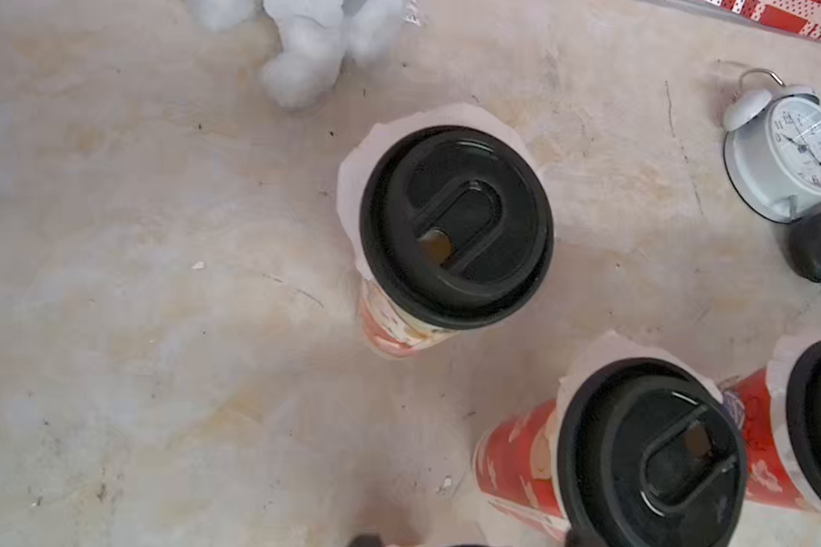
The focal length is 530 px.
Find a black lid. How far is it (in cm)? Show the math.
Pixel: (455, 214)
Edges: (456, 127), (456, 328)
Apparent size = 328 - 127 = 201 px
Real size ≈ 8.2 cm
Depth = focal length × real size / apparent size = 530 × 8.2 / 201 = 21.6 cm
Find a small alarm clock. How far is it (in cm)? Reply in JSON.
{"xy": [783, 142], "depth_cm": 52.4}
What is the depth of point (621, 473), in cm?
21.4
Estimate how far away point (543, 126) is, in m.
0.495
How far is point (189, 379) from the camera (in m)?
0.340
